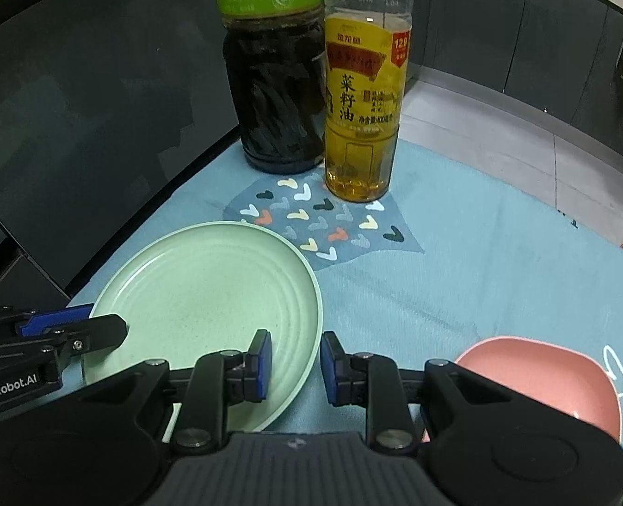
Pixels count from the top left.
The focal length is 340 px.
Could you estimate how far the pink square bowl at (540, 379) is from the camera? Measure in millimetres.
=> 168 mm
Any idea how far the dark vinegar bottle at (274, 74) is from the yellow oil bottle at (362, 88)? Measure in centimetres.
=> 6.9 cm
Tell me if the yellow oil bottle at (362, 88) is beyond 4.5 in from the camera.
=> yes
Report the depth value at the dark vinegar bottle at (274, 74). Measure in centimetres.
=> 22.0 cm
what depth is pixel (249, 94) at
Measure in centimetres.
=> 23.9 cm
